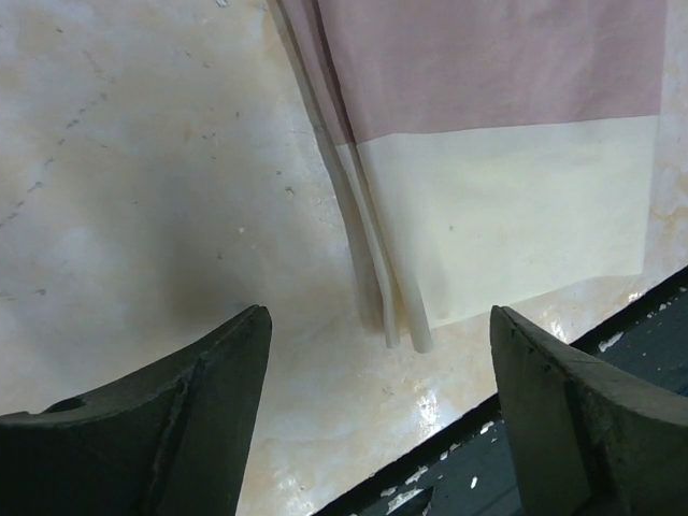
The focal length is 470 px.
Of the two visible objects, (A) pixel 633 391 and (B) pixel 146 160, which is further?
(B) pixel 146 160

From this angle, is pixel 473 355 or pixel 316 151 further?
pixel 473 355

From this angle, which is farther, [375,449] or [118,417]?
[375,449]

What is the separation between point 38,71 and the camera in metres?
0.12

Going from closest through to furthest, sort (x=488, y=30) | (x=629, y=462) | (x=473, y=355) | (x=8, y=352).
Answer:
1. (x=629, y=462)
2. (x=8, y=352)
3. (x=488, y=30)
4. (x=473, y=355)

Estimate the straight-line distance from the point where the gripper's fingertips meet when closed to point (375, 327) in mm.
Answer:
28

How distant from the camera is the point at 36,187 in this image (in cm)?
13.0

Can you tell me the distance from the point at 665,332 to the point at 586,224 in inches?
3.62

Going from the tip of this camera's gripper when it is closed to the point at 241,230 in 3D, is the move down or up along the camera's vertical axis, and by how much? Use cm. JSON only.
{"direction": "up", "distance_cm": 2.8}

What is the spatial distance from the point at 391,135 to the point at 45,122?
102 mm

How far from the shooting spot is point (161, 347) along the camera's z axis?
0.489 feet

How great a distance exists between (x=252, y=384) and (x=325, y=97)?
0.304 ft

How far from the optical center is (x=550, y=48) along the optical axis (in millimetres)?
181

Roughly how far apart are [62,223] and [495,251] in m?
0.15

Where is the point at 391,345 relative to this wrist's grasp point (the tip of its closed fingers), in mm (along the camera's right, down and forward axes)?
(8, 15, 31)

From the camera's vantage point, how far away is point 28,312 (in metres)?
0.14

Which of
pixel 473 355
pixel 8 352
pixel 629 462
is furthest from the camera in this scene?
pixel 473 355

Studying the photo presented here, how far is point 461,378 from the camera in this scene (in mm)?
195

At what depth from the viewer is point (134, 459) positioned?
7.2 cm

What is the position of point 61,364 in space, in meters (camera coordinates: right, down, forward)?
(-0.081, 0.031, 0.140)

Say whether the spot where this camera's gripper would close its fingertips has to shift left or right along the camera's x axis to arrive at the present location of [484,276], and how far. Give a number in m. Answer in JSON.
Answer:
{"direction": "right", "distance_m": 0.047}

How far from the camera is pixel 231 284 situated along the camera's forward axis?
0.503 ft

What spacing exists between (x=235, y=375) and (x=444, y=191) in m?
0.10

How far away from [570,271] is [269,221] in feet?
0.46

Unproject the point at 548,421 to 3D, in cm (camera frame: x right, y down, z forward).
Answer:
(4.3, 3.5, 9.5)

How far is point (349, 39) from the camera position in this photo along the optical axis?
0.499 feet

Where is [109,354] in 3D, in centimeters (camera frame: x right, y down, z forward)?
(-7.0, 2.9, 14.4)
